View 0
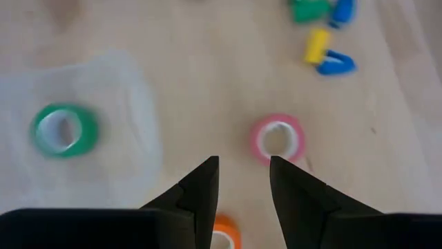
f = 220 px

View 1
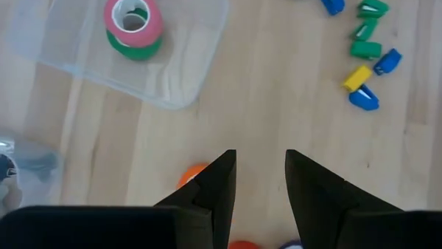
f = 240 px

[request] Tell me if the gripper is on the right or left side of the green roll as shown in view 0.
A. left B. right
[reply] B. right
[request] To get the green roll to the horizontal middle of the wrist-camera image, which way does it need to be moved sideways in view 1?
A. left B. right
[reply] B. right
